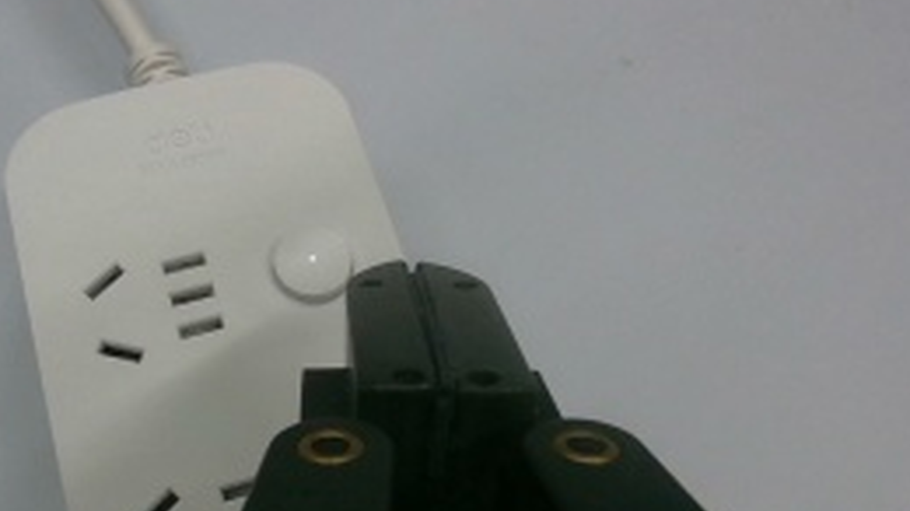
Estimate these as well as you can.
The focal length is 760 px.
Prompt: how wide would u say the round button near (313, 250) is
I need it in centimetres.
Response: I'd estimate 1.4 cm.

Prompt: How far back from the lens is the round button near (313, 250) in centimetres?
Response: It's about 13.7 cm away.

